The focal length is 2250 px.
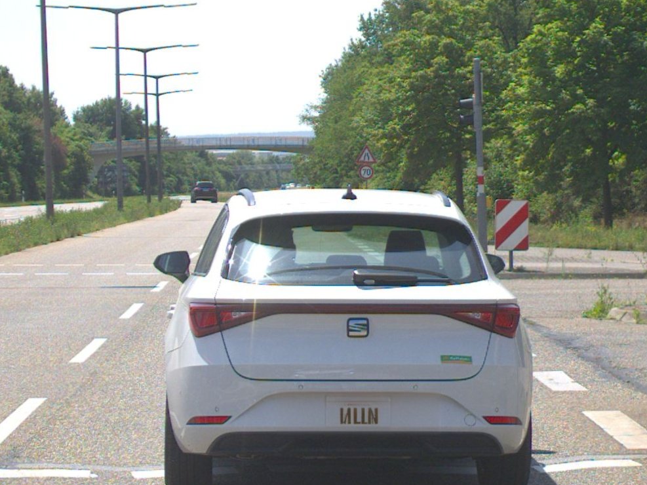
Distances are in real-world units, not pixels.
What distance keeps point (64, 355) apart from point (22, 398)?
3.70 meters

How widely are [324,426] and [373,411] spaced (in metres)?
0.22

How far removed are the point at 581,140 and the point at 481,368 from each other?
50217 mm

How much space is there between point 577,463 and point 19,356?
320 inches

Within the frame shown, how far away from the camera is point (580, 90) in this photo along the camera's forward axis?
59.0 meters

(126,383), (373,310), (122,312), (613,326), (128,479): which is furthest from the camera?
(122,312)

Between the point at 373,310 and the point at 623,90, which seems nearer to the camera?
the point at 373,310

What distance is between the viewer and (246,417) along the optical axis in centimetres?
962

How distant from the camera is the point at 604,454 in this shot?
480 inches

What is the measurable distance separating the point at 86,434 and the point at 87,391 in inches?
109

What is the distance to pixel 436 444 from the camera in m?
9.56

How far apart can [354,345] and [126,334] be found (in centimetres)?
1208

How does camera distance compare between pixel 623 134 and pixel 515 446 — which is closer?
pixel 515 446

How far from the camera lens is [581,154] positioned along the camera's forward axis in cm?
5961

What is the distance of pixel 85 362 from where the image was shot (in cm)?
1842

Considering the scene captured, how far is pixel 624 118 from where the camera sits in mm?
58587

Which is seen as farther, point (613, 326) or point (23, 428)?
point (613, 326)

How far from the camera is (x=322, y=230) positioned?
9980mm

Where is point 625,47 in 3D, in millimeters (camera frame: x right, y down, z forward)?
(7992, -5132, 59282)

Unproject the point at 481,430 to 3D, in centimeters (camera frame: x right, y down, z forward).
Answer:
(68, 80, 961)

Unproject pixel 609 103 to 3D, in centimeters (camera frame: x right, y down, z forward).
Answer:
(746, -358, 5838)

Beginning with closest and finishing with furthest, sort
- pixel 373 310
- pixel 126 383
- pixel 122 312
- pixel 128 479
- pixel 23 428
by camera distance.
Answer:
pixel 373 310, pixel 128 479, pixel 23 428, pixel 126 383, pixel 122 312

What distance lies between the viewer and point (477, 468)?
1007 cm
